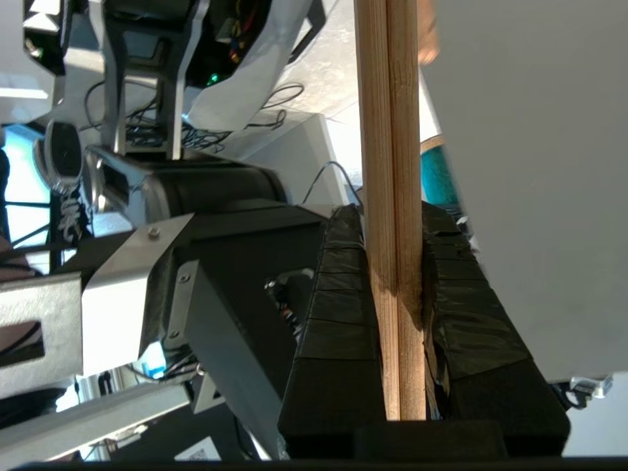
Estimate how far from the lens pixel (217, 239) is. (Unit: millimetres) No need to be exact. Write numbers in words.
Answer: Four hundred twenty-nine millimetres.
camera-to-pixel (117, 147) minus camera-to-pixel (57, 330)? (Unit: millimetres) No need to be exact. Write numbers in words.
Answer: Three hundred twenty-four millimetres.
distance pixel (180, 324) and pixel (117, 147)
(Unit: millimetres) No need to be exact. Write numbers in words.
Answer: Three hundred seventy-three millimetres.
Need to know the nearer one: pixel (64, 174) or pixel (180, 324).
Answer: Pixel (64, 174).
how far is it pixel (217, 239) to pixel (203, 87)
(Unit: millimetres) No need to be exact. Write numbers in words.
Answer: Five hundred three millimetres.
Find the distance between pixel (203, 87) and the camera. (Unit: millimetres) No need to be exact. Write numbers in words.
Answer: Eight hundred twenty-nine millimetres.
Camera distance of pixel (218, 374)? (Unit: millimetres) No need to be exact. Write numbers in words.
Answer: Four hundred seventeen millimetres.
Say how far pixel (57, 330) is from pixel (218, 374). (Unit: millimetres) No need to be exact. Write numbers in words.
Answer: One hundred forty-one millimetres.
